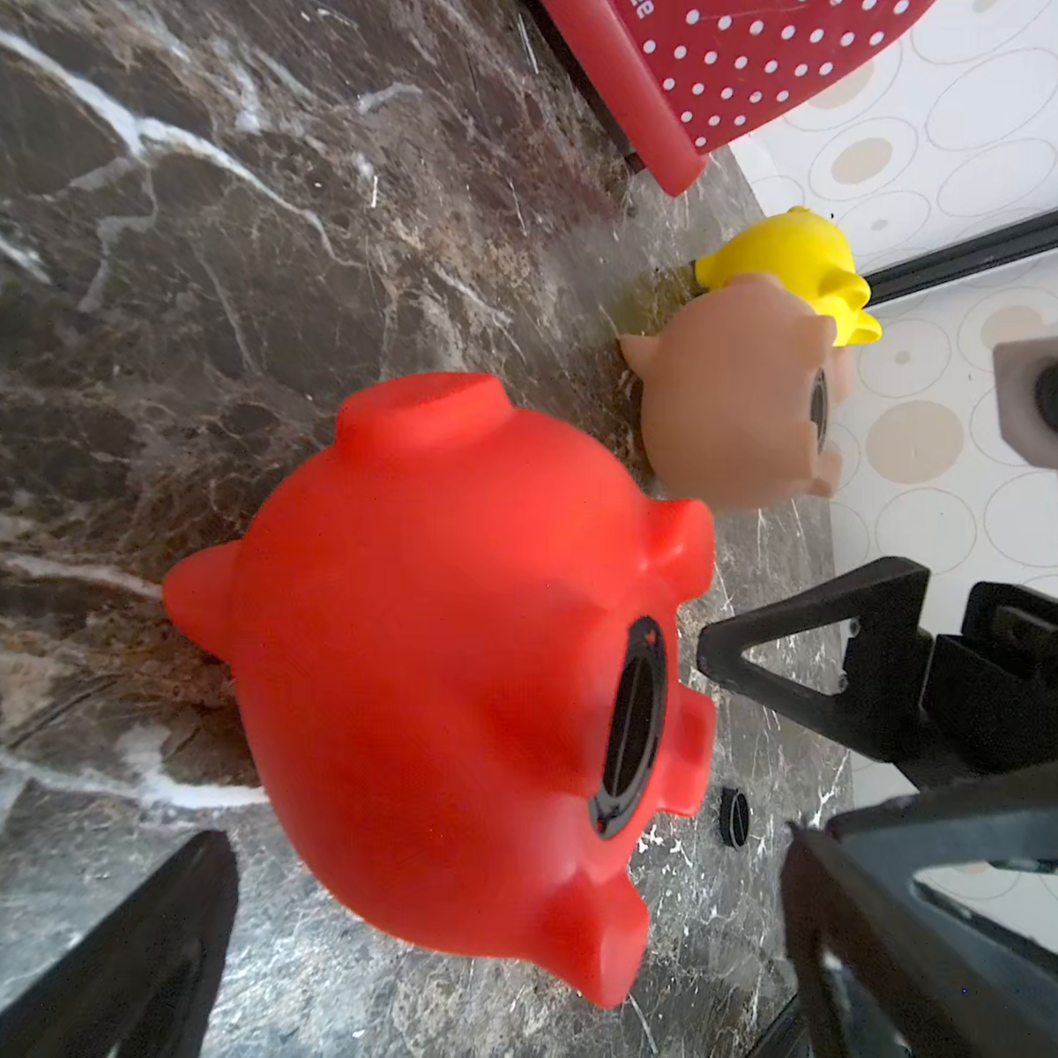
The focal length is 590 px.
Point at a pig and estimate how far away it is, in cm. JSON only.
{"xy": [435, 658], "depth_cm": 9.7}
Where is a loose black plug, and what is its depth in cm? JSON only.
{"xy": [730, 816], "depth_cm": 38.6}
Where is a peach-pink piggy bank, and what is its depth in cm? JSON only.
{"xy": [730, 413], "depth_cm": 29.7}
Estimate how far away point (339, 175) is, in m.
0.203
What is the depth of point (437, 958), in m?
0.198
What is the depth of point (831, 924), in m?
0.081
